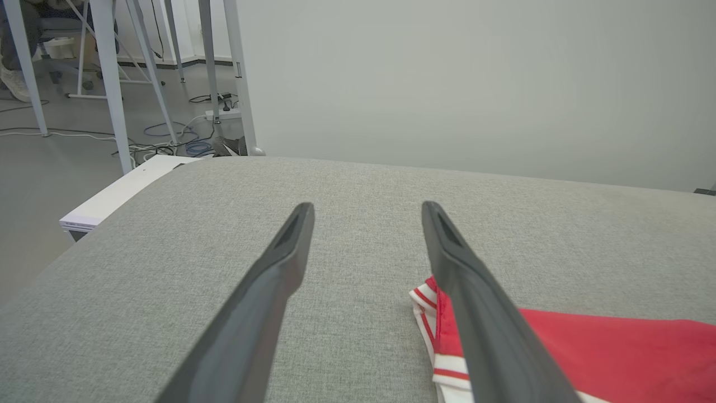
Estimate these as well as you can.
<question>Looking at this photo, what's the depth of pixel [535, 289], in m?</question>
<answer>0.249 m or so.</answer>
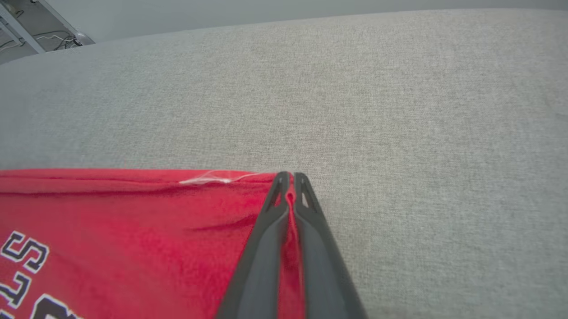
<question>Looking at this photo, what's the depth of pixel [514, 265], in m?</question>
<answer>0.120 m or so.</answer>
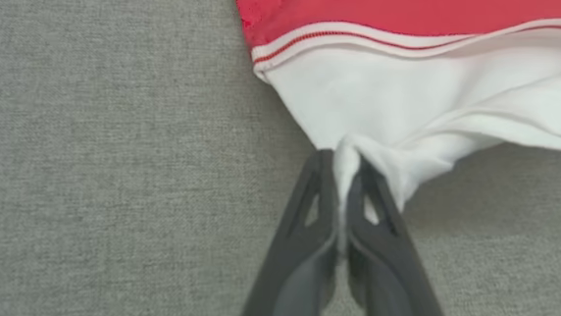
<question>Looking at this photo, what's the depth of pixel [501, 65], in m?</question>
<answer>0.166 m or so.</answer>
